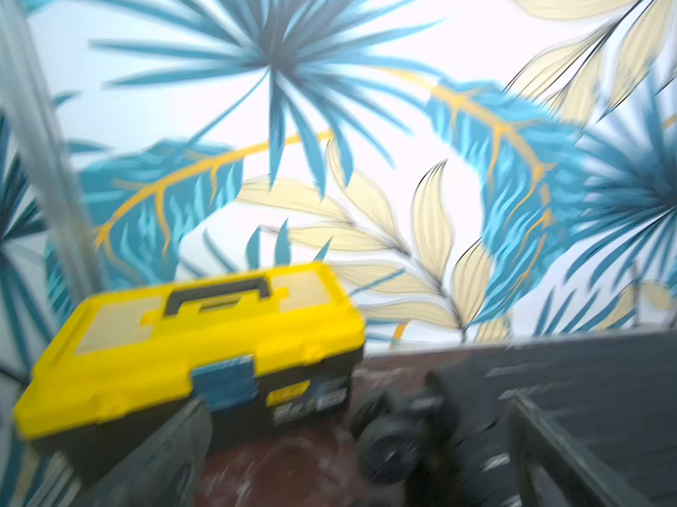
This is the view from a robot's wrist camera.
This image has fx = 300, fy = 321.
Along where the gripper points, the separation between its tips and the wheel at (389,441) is 3 in.
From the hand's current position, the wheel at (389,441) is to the right.
